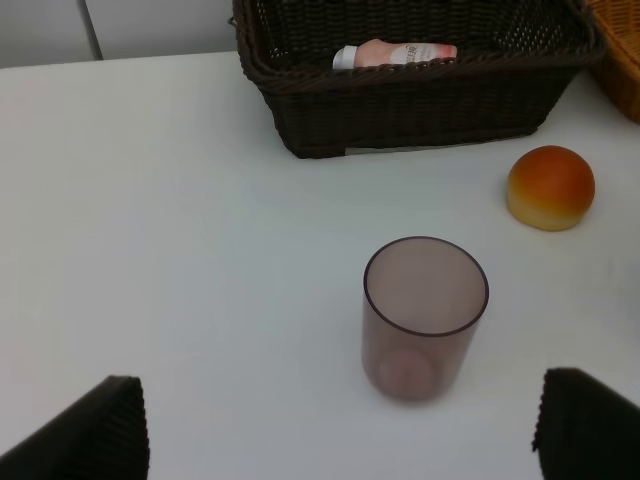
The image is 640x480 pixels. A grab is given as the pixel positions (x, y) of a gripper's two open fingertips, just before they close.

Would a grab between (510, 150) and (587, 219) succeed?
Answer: No

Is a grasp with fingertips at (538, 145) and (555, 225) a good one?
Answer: No

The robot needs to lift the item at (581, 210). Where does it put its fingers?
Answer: [[489, 182], [603, 184]]

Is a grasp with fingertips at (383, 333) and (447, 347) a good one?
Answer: No

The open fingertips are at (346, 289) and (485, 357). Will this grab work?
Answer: Yes

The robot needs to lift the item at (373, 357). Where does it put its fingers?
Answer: [[345, 290], [498, 327]]

